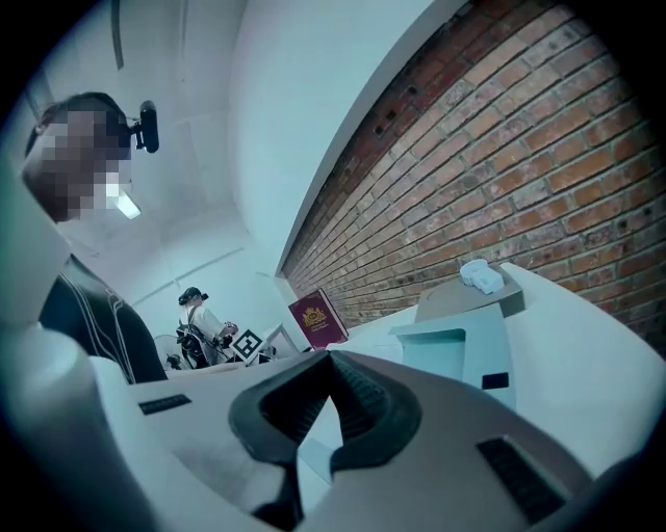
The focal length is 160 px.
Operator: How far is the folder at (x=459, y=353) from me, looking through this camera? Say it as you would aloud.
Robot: Nine inches.
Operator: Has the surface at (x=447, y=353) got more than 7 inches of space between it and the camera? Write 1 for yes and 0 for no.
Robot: 1
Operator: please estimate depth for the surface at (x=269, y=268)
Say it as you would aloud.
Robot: Ninety-four inches.
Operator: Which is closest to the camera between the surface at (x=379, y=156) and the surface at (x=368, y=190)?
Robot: The surface at (x=379, y=156).
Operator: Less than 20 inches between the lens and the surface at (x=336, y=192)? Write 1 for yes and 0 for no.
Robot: 0
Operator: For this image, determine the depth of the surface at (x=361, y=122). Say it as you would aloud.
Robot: Twenty inches.
